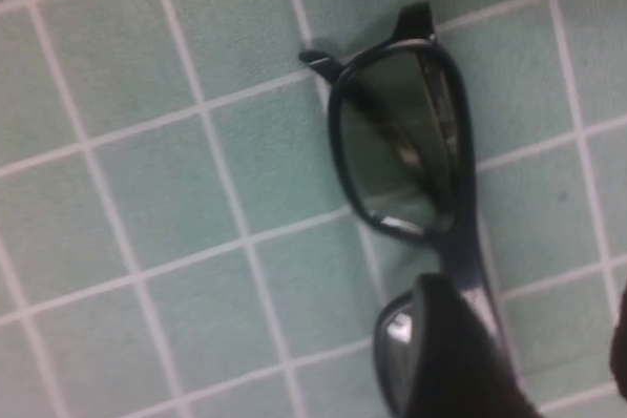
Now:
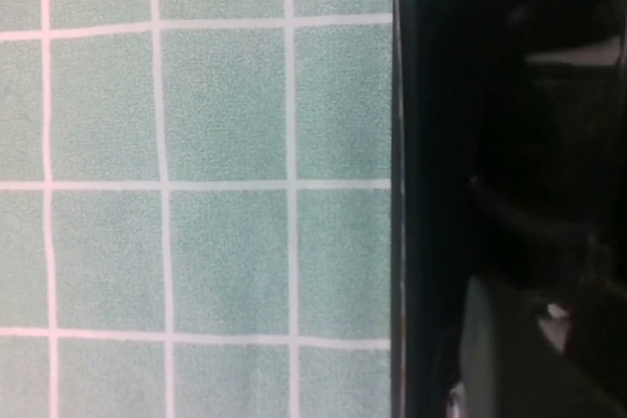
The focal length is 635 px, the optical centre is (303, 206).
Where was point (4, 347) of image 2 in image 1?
out of view
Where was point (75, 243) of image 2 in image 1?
out of view
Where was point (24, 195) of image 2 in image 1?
out of view
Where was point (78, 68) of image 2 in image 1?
out of view
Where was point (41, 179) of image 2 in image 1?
out of view
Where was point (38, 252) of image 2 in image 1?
out of view
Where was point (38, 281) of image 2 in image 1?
out of view
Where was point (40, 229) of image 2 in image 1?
out of view
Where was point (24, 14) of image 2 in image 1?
out of view
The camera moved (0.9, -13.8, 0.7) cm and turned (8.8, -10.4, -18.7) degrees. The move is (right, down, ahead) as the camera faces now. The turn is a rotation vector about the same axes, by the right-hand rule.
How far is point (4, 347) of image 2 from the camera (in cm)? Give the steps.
In image 1: out of view, so can't triangulate
Depth by eye: about 23.1 cm
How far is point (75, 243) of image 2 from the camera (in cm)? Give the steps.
In image 1: out of view, so can't triangulate
Depth by eye: about 22.5 cm
